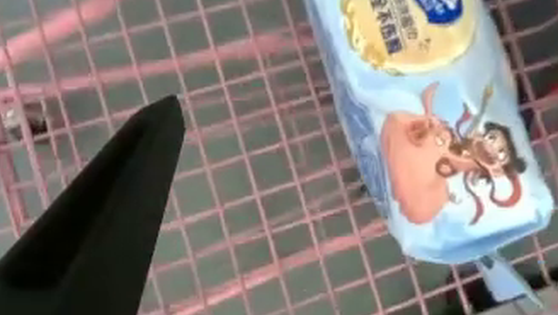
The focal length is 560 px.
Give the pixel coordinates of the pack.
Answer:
(410, 50)

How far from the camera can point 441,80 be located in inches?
8.71

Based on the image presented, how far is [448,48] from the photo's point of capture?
222mm

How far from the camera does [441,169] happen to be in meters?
0.223

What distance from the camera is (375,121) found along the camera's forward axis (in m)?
0.238

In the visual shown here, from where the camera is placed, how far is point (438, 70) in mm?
222

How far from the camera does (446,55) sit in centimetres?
22.2

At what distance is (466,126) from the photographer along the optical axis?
219 millimetres
